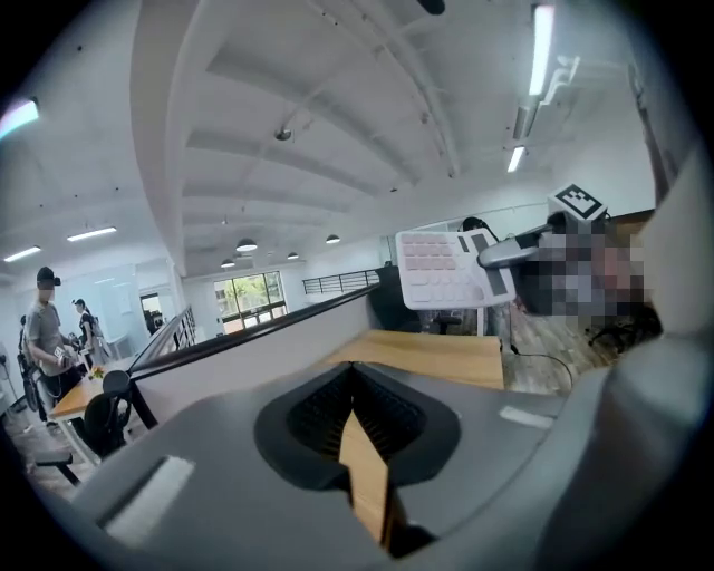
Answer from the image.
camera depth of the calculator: 0.20 meters
